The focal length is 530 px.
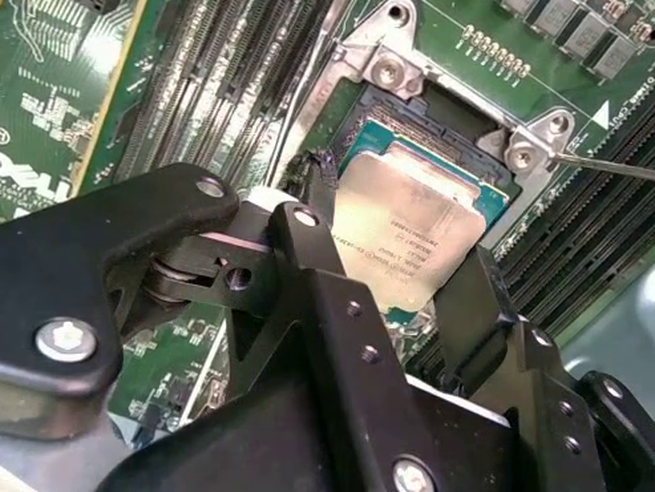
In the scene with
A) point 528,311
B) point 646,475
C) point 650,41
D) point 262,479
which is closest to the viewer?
point 262,479

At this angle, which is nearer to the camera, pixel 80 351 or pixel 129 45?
pixel 80 351

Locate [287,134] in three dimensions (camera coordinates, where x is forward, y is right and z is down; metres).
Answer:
(0.156, -0.011, -0.032)

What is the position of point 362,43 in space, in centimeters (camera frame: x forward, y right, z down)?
(14.2, 0.9, -5.4)

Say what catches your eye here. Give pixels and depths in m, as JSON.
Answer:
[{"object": "cpu", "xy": [413, 216], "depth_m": 0.146}]

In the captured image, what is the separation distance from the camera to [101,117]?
0.123m

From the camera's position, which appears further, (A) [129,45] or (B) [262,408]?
(A) [129,45]

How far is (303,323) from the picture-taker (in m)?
0.087

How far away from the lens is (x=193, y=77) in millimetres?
147

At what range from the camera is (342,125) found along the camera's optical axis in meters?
0.153

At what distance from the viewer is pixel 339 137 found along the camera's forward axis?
0.154 m

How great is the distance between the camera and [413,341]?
196 millimetres

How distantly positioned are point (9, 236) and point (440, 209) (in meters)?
0.104

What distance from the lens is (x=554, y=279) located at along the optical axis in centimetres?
17.8

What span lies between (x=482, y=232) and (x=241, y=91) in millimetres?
80

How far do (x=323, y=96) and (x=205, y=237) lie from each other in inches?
2.61

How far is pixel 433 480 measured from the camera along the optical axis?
0.063 meters

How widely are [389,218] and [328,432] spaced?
0.280 feet
